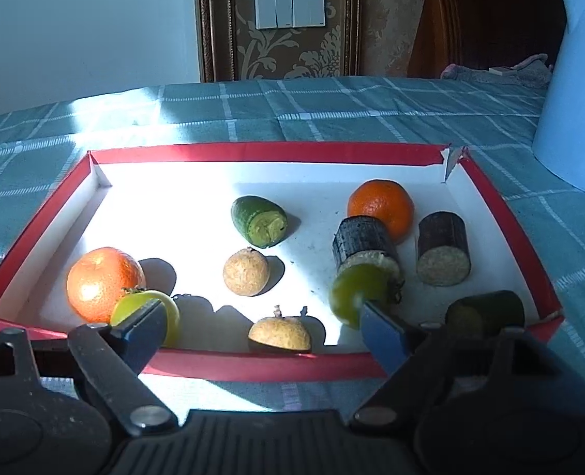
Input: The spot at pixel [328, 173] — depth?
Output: 0.309 meters
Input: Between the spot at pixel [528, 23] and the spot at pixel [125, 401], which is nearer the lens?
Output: the spot at pixel [125, 401]
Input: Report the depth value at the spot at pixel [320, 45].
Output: 0.824 meters
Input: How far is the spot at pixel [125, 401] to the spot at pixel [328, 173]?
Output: 0.265 meters
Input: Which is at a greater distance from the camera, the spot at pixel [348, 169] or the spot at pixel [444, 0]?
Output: the spot at pixel [444, 0]
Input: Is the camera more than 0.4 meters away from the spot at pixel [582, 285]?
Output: no
